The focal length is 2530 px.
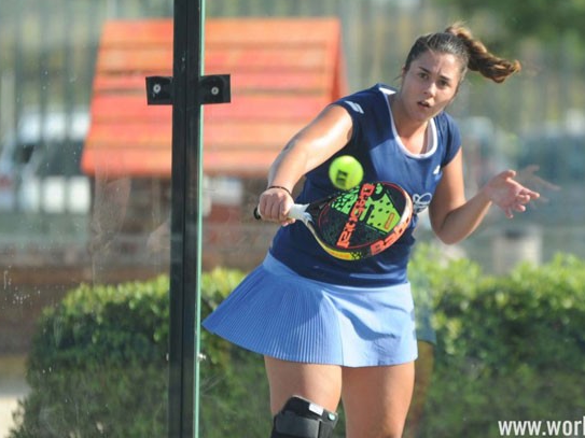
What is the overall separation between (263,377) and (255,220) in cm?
54

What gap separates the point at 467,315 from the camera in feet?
29.7

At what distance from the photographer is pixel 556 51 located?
17362 mm

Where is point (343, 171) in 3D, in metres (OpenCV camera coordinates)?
(0.13, -0.12, 6.30)

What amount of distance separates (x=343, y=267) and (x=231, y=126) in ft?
6.52

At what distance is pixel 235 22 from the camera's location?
9.24 meters

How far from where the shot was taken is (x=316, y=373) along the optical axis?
6.59 m

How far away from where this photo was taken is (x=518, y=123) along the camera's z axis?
15089 millimetres

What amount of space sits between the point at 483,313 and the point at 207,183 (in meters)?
1.24

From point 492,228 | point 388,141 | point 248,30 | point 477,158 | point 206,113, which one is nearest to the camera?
point 388,141

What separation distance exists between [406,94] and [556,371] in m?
2.35

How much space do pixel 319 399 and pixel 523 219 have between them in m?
7.28

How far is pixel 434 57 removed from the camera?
266 inches

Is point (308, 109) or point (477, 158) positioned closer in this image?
point (308, 109)

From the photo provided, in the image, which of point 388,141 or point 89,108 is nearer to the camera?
point 388,141

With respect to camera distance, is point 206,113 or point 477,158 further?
point 477,158

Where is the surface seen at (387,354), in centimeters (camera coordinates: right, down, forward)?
(26, 37, 698)

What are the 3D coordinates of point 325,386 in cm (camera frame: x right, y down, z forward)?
(9, 44, 663)

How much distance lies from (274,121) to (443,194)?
180cm

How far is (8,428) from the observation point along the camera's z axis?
829 cm

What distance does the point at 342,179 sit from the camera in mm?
6311

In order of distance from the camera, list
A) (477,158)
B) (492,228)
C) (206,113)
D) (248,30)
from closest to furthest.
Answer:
(206,113), (248,30), (492,228), (477,158)

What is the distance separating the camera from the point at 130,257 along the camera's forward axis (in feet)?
27.4
